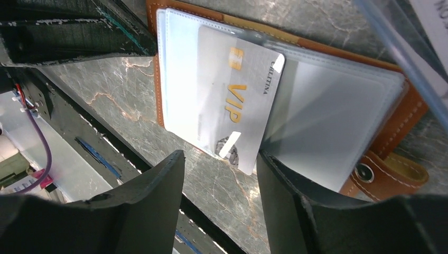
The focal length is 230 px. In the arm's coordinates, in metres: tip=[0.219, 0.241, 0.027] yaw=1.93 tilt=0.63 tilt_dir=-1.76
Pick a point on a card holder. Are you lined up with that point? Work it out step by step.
Card holder: at (409, 113)
Where the gripper would land, going straight down: (230, 144)
Offset right in the picture ≈ 0.087 m
Offset up in the picture ≈ 0.046 m
Picture right, in the arm's axes = (cos(yaw), sin(yaw)) = (cos(1.93), sin(1.93)) = (-0.352, 0.936)
Picture up, in the arm's axes = (-sin(yaw), cos(yaw)) = (-0.936, -0.352)
Move = offset right × picture right + offset up × picture up = 0.087 × (-0.352, 0.936) + 0.046 × (-0.936, -0.352) = (-0.074, 0.065) m
Target = tip + move = (0.219, 0.241) + (-0.074, 0.065) = (0.145, 0.306) m
Length of the move = √((-0.074)² + 0.065²) = 0.098 m
Lined up (within 0.02 m)? 0.098 ≥ 0.02, so no
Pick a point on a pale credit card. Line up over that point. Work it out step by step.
Pale credit card: at (232, 100)
Where the gripper would land, going straight down: (230, 144)
Offset right in the picture ≈ 0.001 m
Offset up in the picture ≈ 0.033 m
Picture right, in the arm's axes = (cos(yaw), sin(yaw)) = (cos(1.93), sin(1.93)) = (-0.352, 0.936)
Picture up, in the arm's axes = (-sin(yaw), cos(yaw)) = (-0.936, -0.352)
Move = offset right × picture right + offset up × picture up = 0.001 × (-0.352, 0.936) + 0.033 × (-0.936, -0.352) = (-0.031, -0.011) m
Target = tip + move = (0.219, 0.241) + (-0.031, -0.011) = (0.188, 0.230) m
Length of the move = √((-0.031)² + (-0.011)²) = 0.033 m
Lined up already (within 0.02 m)? 0.033 ≥ 0.02, so no
